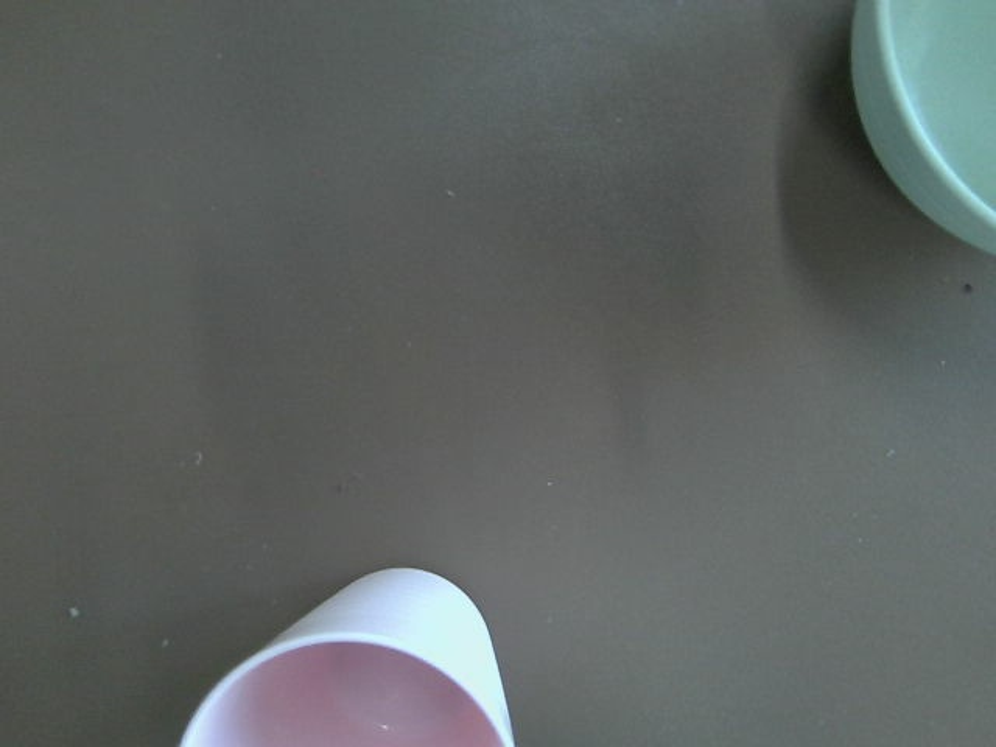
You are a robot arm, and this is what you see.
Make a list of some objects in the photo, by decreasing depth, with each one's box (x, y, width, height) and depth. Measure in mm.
- white cup: [181, 568, 333, 179], 234 mm
- light green bowl: [851, 0, 145, 254], 224 mm

